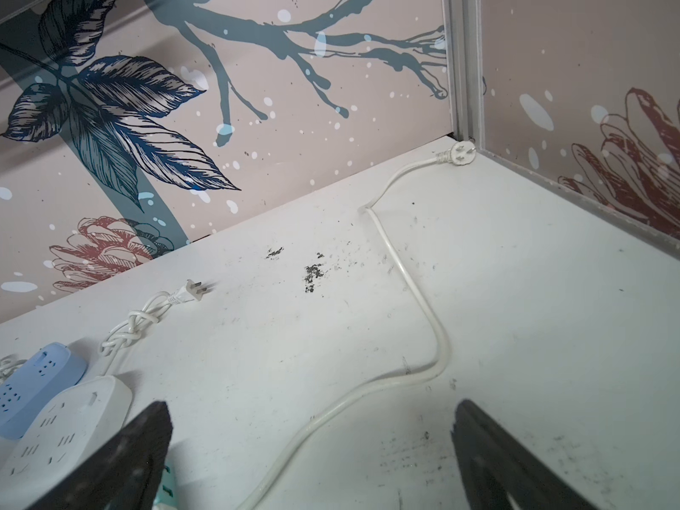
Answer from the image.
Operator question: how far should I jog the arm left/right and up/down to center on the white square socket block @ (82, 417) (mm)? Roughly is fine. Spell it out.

left by two hundred nineteen millimetres / down by one hundred seventy millimetres

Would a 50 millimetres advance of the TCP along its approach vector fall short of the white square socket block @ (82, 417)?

yep

